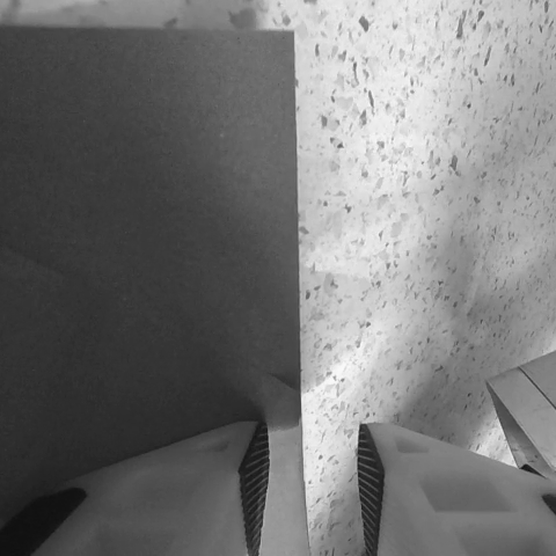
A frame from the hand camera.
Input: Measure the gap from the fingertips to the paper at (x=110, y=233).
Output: About 59 mm.
